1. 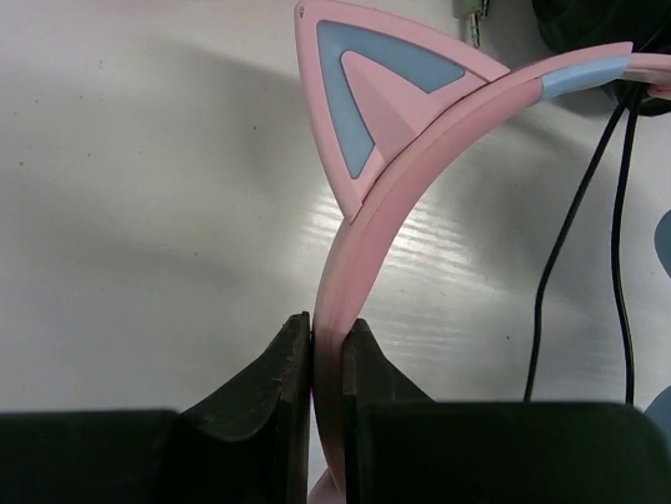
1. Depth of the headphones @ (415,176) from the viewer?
Approx. 4.7 inches.
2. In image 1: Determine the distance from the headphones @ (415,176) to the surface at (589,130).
Approx. 5.8 inches.
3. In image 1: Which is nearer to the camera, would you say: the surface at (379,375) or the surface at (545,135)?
The surface at (379,375).
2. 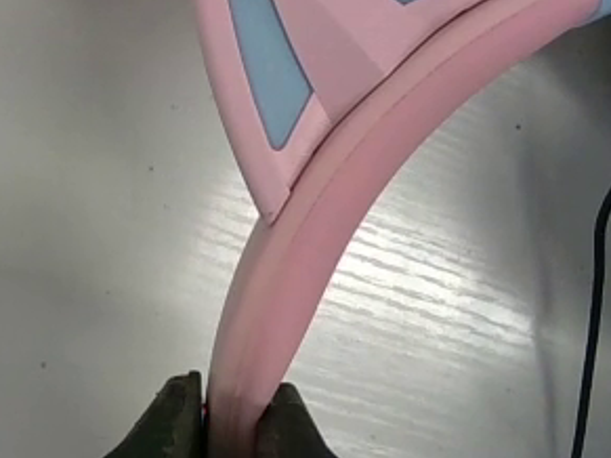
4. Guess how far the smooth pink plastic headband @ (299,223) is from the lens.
Approx. 4.7 inches.
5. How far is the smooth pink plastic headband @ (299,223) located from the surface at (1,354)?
Approx. 4.3 inches.
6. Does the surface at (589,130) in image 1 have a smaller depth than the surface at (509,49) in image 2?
No.
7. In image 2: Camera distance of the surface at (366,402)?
Approx. 8.5 inches.
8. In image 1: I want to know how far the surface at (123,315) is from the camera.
Approx. 7.6 inches.
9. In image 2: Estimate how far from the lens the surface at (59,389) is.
Approx. 7.8 inches.
